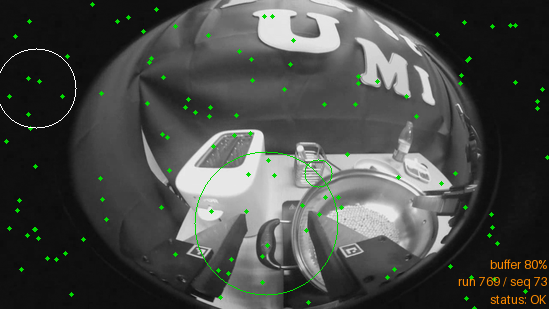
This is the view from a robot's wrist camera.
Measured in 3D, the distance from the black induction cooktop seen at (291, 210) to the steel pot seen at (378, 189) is 196 mm.
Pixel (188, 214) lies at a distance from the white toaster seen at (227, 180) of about 257 mm.
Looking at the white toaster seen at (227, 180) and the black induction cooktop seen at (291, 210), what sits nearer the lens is the white toaster.
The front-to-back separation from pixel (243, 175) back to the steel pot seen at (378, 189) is 29 mm.
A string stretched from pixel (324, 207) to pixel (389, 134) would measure 635 mm.
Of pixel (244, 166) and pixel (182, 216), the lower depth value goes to pixel (244, 166).
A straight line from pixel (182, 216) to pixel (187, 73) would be 602 mm long.
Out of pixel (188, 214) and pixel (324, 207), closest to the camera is pixel (324, 207).
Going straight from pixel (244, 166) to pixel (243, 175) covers 24 mm.
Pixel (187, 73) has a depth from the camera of 335 mm.
